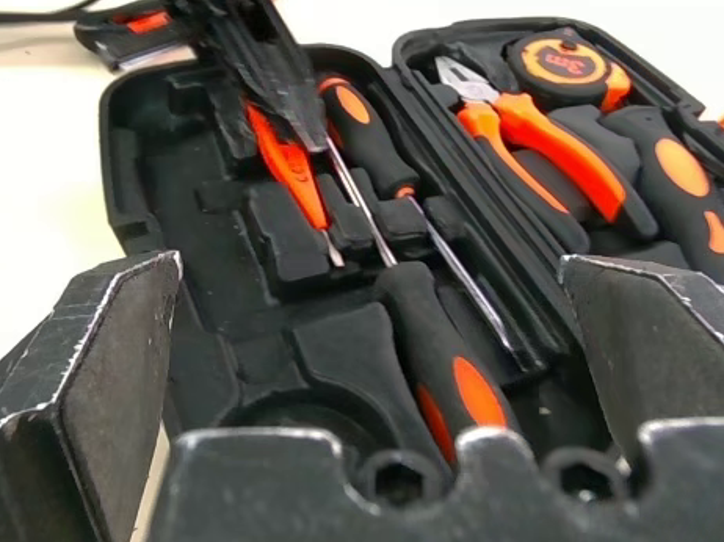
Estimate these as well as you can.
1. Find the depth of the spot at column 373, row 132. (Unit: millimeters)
282 millimetres
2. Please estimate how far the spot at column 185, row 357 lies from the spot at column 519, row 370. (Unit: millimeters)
114 millimetres
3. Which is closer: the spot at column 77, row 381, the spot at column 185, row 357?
the spot at column 77, row 381
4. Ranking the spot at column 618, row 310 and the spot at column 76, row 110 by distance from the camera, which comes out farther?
the spot at column 76, row 110
